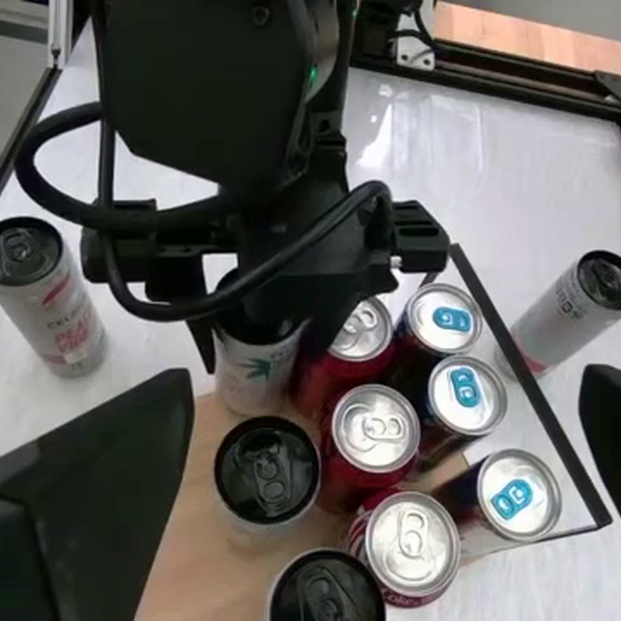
The along-axis distance from the fingertips to the red can at (371, 423) works out to 20 centimeters.
The white canned beverage at (594, 295) lies at roughly 43 centimeters from the camera.
Ignoring sideways offset, the black-topped can at (268, 456) is ahead of the fingertips along the gripper's pointing direction by 15 centimeters.
The sideways and vertical offset from the gripper's axis to the black-topped can at (268, 456) is 4 centimeters left and 12 centimeters down.
The tool-frame vertical offset from the gripper line to the red can at (371, 423) comes out to 13 centimeters down.
